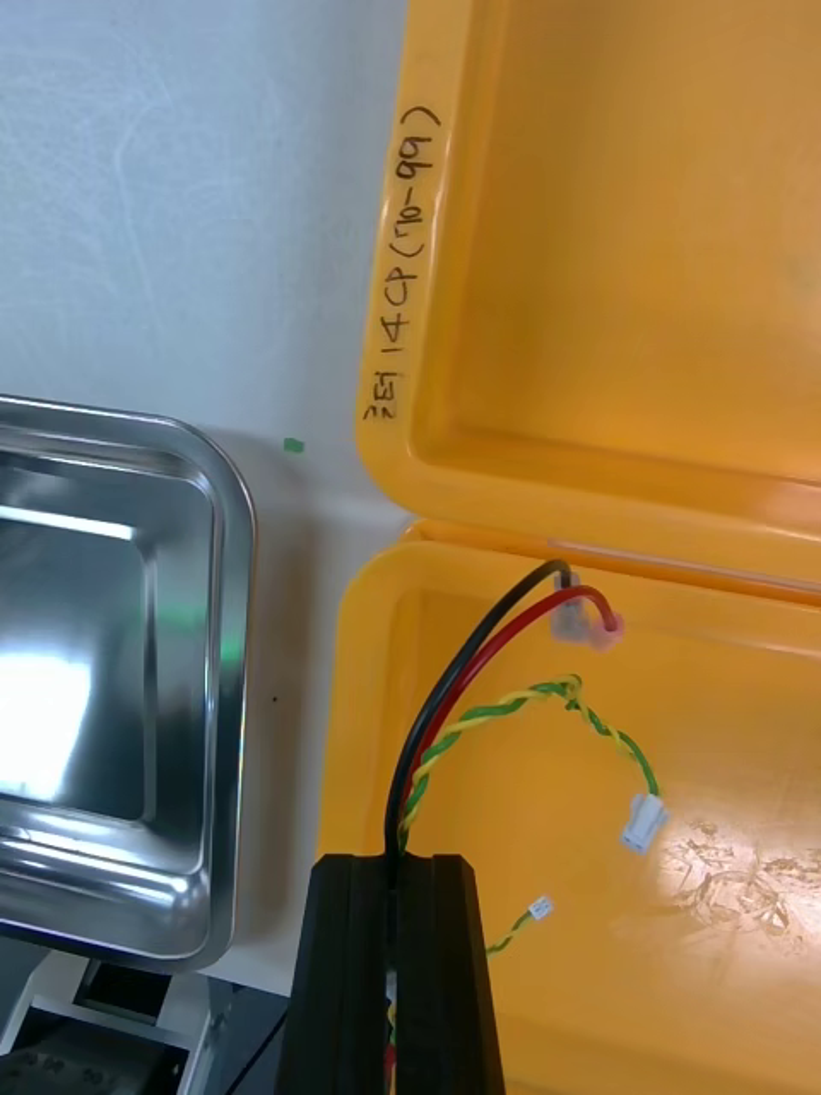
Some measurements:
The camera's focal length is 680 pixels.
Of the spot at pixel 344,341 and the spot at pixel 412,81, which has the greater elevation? spot at pixel 412,81
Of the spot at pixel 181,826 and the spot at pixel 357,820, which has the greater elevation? spot at pixel 357,820
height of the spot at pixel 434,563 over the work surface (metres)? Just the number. 0.069
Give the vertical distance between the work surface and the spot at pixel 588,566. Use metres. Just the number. 0.065
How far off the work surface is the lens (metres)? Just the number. 0.256
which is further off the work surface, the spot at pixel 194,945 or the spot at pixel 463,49 spot at pixel 463,49
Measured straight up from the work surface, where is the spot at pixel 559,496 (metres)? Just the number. 0.068
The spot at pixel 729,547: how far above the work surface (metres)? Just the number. 0.069
